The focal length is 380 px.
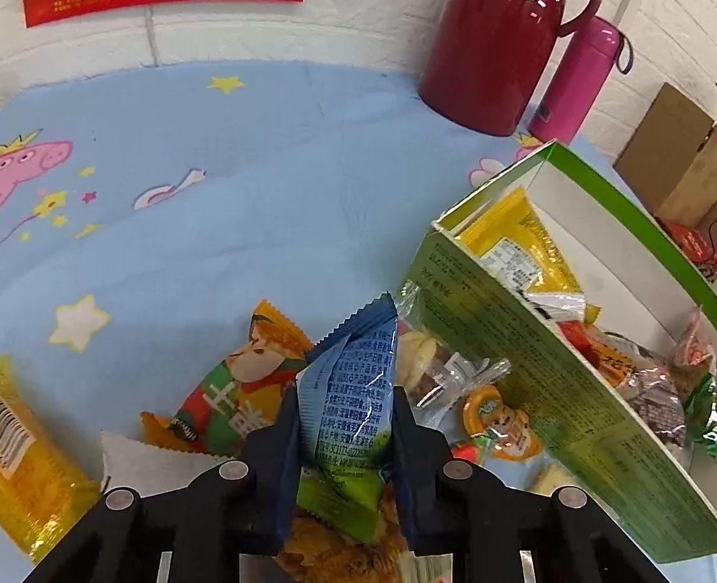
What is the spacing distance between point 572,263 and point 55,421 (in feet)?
1.26

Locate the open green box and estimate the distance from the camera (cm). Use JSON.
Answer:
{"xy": [561, 397], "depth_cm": 16.5}

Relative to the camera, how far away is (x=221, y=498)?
0.07m

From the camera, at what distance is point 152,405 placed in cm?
16.3

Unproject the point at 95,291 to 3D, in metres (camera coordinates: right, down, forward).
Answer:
(-0.157, -0.001, 0.190)

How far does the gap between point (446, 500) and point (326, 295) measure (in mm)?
162

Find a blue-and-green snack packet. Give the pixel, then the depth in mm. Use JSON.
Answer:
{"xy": [352, 392], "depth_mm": 104}

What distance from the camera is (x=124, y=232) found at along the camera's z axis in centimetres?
21.9

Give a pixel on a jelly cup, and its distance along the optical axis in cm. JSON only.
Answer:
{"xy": [499, 423], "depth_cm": 17.8}

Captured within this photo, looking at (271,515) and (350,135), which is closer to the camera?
(271,515)

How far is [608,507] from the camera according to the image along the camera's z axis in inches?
6.64

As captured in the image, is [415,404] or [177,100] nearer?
[415,404]

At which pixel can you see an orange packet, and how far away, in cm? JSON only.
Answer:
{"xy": [232, 397], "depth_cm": 15.4}

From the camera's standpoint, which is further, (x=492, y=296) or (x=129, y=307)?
(x=129, y=307)

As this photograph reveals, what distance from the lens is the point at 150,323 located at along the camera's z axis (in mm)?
188

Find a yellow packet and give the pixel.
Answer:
[8,454]

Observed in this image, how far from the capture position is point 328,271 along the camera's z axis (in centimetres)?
23.5

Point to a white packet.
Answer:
[144, 459]

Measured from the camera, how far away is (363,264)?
24.5cm

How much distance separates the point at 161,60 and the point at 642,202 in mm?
872

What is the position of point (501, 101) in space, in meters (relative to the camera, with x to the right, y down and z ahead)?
(0.168, -0.221, 0.385)

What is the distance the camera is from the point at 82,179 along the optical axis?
0.24 m

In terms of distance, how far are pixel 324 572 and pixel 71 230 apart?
25.8 cm
